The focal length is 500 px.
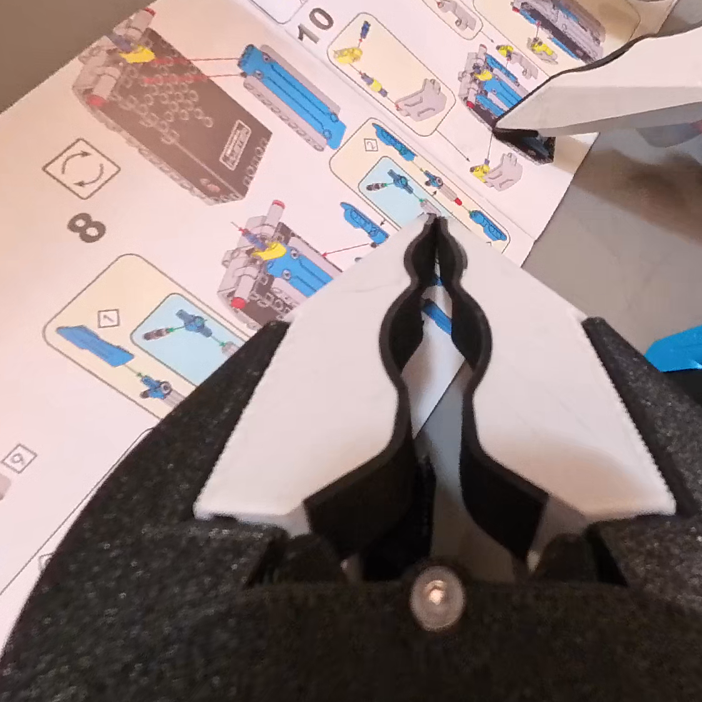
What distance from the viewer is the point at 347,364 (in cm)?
8.8

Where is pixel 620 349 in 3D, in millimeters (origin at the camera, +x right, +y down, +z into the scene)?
(48, -1, 82)

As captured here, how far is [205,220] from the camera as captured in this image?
136 millimetres

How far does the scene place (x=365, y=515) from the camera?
0.075 meters

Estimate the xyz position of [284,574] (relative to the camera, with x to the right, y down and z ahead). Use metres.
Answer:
(-0.006, 0.024, 0.065)

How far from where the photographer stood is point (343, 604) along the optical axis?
5.7 centimetres

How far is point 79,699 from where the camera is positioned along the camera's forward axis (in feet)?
0.183

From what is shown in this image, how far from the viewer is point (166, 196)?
0.442 feet

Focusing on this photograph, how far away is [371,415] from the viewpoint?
8.0cm

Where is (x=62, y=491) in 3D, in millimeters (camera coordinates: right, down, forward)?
(-57, 26, 123)

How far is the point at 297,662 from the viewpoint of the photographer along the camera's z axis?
5.4cm

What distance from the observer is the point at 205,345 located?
0.132m
